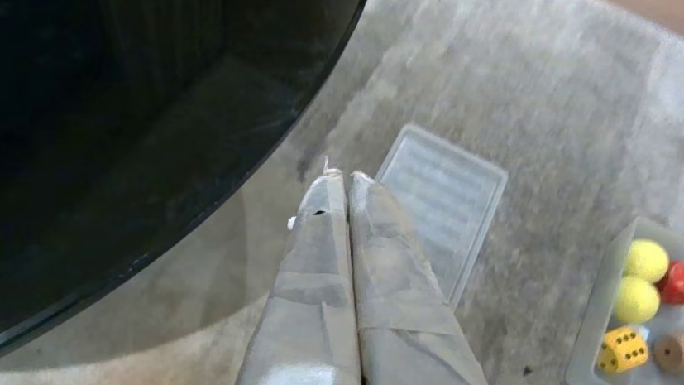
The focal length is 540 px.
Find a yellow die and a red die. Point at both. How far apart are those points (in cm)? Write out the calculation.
Yellow die: at (622, 355), depth ≈ 69.6 cm
Red die: at (681, 286), depth ≈ 75.2 cm
Difference across the image ≈ 14.4 cm
Depth difference = 75.2 − 69.6 = 5.6 cm
Straight-line distance = √(difference across the image² + depth difference²) = √(14.4² + 5.6²) = 15.5 cm
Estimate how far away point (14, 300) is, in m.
0.261
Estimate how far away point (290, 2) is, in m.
0.373
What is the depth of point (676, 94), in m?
0.995
